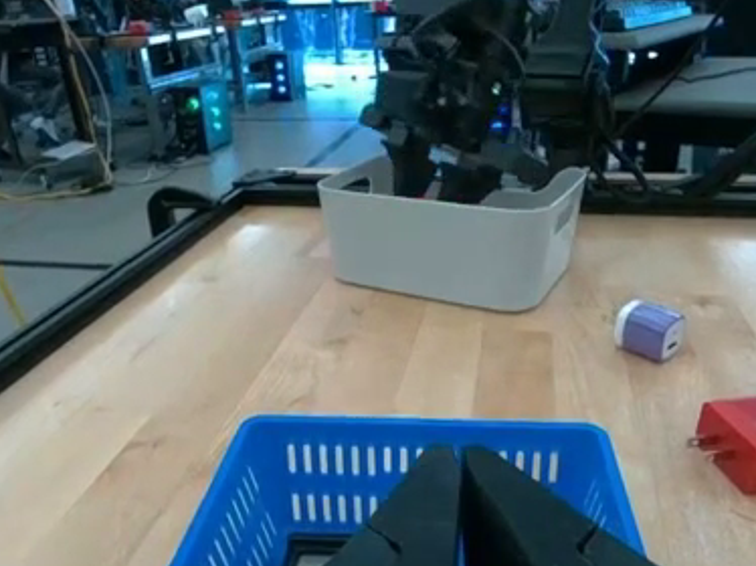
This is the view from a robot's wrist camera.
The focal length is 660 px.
Query: open gripper how much for the small purple charger near x=645, y=332?
(a) 2 centimeters
(b) 1 centimeter
(c) 4 centimeters
Result: c
Query: Please determine how far apart the blue slatted plastic basket near x=314, y=467 and the small purple charger near x=645, y=332 are.
(a) 25 centimeters
(b) 49 centimeters
(c) 97 centimeters
(d) 190 centimeters
Result: a
